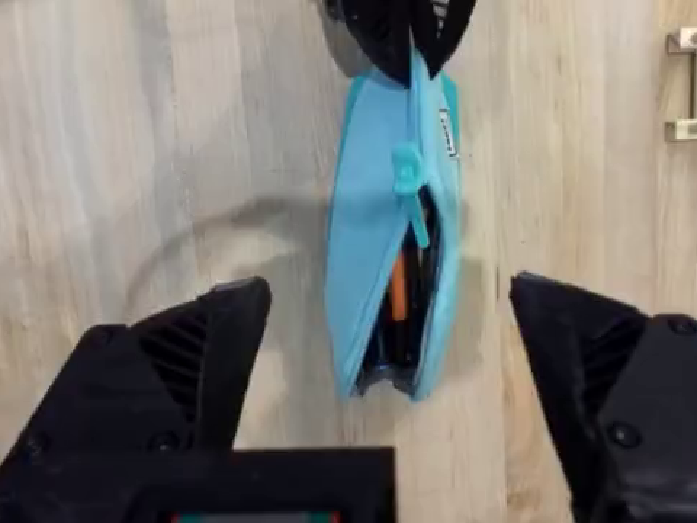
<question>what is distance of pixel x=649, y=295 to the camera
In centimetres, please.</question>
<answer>42.5 centimetres</answer>
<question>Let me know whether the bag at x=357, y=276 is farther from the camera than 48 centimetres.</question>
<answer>nope</answer>
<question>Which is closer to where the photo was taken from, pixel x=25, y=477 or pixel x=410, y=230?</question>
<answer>pixel x=25, y=477</answer>
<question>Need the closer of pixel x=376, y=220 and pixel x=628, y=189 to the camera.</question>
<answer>pixel x=376, y=220</answer>
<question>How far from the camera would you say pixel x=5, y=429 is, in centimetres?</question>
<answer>40.5 centimetres</answer>
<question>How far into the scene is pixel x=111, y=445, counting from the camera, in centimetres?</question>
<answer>11.1 centimetres</answer>
